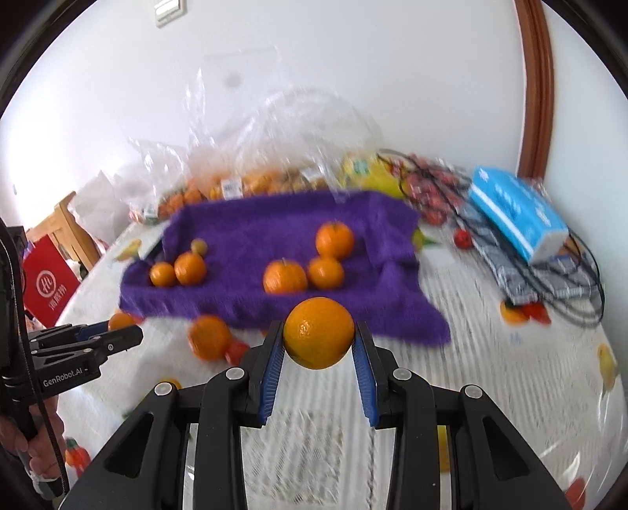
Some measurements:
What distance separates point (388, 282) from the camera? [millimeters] Roughly 209 mm
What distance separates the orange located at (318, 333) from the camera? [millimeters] Roughly 102 mm
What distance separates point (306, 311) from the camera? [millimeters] Roughly 108 mm
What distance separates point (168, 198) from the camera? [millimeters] Roughly 411 mm
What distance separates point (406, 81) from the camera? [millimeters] Roughly 348 mm
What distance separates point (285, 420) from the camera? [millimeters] Roughly 157 mm
